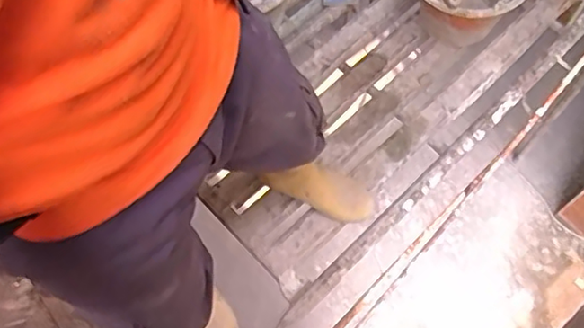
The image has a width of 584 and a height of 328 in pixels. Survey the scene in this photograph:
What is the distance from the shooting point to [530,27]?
1.527 metres

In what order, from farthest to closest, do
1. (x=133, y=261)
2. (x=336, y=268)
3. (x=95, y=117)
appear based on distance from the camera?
(x=336, y=268) → (x=133, y=261) → (x=95, y=117)

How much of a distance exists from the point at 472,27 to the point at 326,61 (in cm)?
37.4

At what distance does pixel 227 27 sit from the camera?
1.936ft

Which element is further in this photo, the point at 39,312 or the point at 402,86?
the point at 402,86

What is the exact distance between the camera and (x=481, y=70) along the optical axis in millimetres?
1471

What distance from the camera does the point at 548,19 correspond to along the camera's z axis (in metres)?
1.547

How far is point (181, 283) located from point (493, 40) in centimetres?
112.0

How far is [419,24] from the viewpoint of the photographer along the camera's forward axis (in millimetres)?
1500

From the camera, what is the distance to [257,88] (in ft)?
2.371

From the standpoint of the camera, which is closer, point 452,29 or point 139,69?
point 139,69

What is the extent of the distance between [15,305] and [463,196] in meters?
1.516

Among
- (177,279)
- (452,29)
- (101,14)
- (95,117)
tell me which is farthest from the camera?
(452,29)

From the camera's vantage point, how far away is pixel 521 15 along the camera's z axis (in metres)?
1.542

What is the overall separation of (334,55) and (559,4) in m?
0.622

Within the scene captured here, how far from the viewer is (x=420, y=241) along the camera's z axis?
74.04 inches

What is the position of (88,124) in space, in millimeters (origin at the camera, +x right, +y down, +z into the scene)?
(-132, -26, 389)

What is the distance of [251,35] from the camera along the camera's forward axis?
0.680 m

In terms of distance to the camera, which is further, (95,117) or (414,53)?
(414,53)

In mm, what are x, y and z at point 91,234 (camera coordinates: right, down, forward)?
(-186, 64, 557)

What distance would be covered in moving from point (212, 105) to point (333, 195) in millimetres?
695

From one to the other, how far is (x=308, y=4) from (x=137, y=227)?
1119 millimetres

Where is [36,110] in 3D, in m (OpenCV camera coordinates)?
(-0.148, -0.031, 0.347)
